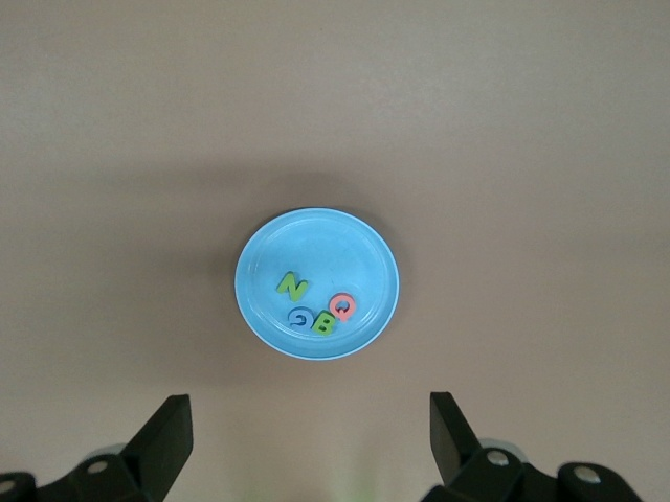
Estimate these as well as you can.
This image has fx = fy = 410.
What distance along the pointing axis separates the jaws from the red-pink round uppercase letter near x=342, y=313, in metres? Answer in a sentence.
The red-pink round uppercase letter near x=342, y=313 lies ahead of the gripper tips, along the gripper axis, by 0.347 m.
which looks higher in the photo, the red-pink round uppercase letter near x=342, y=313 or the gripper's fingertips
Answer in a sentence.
In the photo, the red-pink round uppercase letter near x=342, y=313 appears higher than the gripper's fingertips.
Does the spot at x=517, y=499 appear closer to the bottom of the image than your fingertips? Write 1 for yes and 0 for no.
1.
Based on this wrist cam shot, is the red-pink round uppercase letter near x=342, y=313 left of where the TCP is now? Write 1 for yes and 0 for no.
0
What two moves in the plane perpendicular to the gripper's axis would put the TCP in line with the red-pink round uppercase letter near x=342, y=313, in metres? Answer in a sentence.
The in-plane displacement from the gripper axis to the red-pink round uppercase letter near x=342, y=313 amounts to 0.021 m to the right and 0.058 m down.
